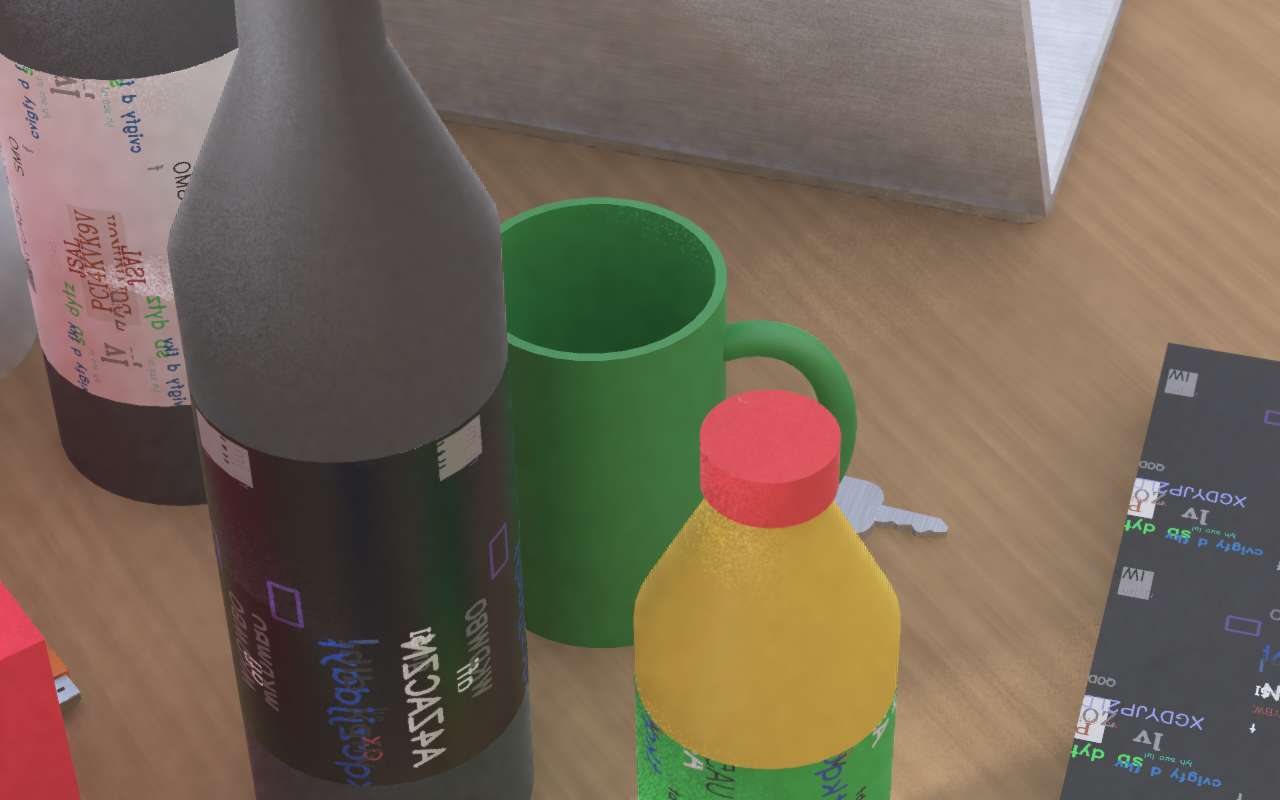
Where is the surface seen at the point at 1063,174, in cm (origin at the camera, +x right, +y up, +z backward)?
(14.6, 7.8, -95.1)

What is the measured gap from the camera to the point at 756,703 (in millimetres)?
599

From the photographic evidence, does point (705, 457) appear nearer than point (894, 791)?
Yes

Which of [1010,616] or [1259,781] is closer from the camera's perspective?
[1259,781]

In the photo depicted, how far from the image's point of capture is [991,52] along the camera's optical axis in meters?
0.811

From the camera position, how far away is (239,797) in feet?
2.453

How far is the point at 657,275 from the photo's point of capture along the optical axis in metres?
0.780

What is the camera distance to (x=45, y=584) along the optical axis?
0.811m

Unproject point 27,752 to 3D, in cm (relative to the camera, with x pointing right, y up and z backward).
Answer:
(-14.3, -8.2, -64.3)

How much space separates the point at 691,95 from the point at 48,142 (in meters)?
0.236

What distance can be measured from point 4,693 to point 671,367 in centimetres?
19.7

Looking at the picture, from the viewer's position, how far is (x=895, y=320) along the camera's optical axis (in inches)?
35.33

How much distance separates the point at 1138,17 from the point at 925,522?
0.294 meters

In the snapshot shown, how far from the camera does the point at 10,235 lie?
2.846 feet

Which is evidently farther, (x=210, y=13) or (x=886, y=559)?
(x=886, y=559)

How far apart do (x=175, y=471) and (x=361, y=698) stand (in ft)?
0.572

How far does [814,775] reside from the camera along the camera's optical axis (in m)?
0.615
